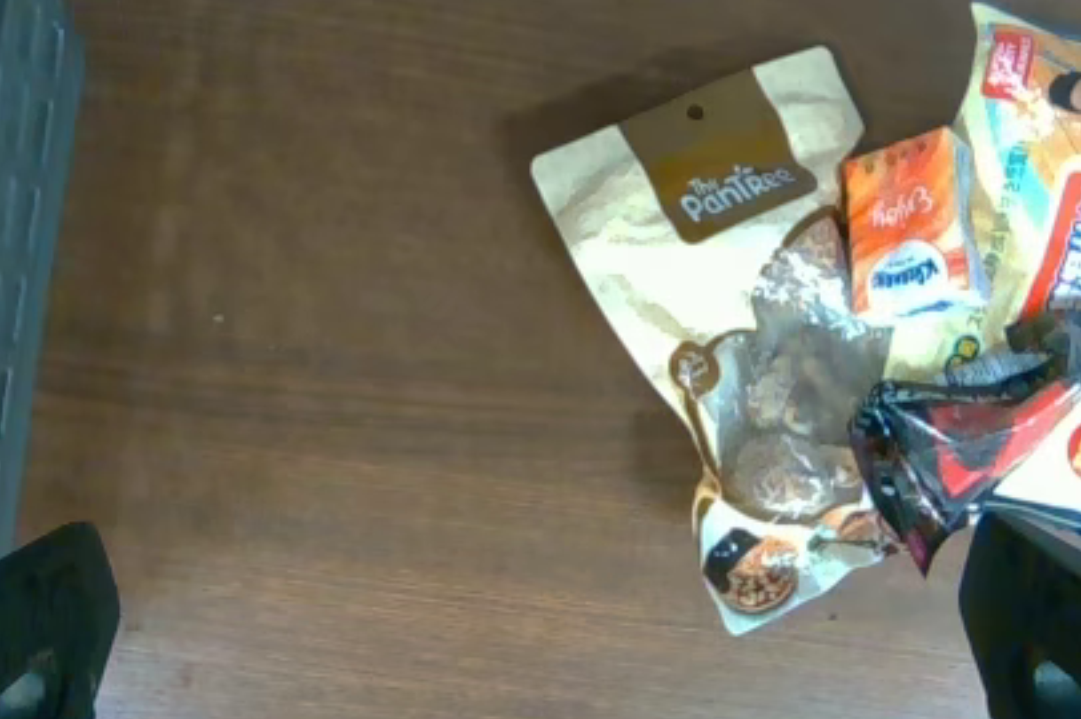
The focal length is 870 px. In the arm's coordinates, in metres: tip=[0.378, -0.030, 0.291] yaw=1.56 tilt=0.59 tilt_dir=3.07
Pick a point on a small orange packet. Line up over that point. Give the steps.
Small orange packet: pixel (919, 272)
Where the gripper would land: (514, 418)
Offset right in the image: about 0.164 m
Offset up in the image: about 0.063 m
Image right, in the arm's axes = (cos(yaw), sin(yaw)) = (cos(1.56), sin(1.56)) = (0.011, 1.000)
Image up, in the arm's axes = (-sin(yaw), cos(yaw)) = (-1.000, 0.011)
Move = offset right * image right + offset up * image up = 0.164 * (0.011, 1.000) + 0.063 * (-1.000, 0.011) = (-0.061, 0.165) m
New position = tip + move = (0.378, -0.030) + (-0.061, 0.165) = (0.317, 0.135) m
Length of the move = sqrt((-0.061)^2 + 0.165^2) = 0.176 m
Lined up before the move (within 0.02 m)? 0.176 >= 0.02, so no
